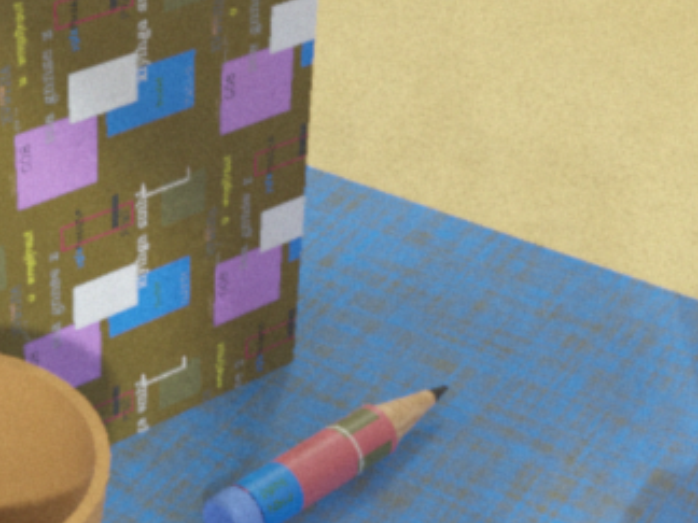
Relative to the camera, the spot at [444, 382] sits at a depth of 22.0 inches.
The spot at [100, 463] sits 14.9 inches from the camera.
The spot at [664, 5] lies at roughly 104.0 inches from the camera.
Straight-line distance, the marker at [313, 470] to the spot at [462, 9]: 84.3 inches.
The spot at [610, 347] and the spot at [664, 5] sit about 83.8 inches from each other.
The camera is separated from the marker at [313, 470] by 19.7 inches.
The direct distance between the spot at [220, 20] and the spot at [515, 463] works out to 6.1 inches.
The image puts the spot at [515, 463] at a depth of 20.9 inches.
